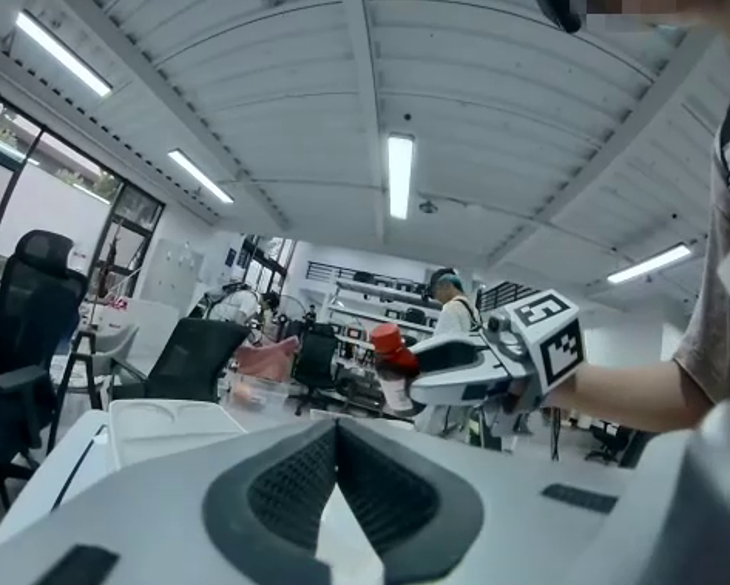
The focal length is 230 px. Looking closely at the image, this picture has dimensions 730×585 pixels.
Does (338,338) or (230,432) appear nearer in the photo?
(230,432)

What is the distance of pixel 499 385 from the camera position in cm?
20.6

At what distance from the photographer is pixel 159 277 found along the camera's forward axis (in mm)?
3020

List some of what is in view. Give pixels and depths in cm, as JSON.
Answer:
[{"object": "bottle", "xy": [386, 343], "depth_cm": 22.6}]

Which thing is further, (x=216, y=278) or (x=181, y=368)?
(x=216, y=278)

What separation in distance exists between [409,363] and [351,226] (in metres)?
3.929

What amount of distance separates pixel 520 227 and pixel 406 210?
1.607 m

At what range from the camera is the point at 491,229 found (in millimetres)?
3060

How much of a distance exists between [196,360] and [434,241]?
12.303 ft

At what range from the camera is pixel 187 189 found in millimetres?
3398

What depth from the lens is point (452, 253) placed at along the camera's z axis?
156.77 inches

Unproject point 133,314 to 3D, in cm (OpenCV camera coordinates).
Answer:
(-175.8, 14.4, 127.5)

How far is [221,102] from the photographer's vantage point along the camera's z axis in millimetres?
1690

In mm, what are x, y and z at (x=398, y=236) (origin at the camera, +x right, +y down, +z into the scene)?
(590, -954, 3999)

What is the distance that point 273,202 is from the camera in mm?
3641

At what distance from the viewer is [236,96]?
1.636 metres

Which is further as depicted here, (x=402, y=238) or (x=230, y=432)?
(x=402, y=238)

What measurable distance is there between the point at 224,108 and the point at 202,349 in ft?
7.853
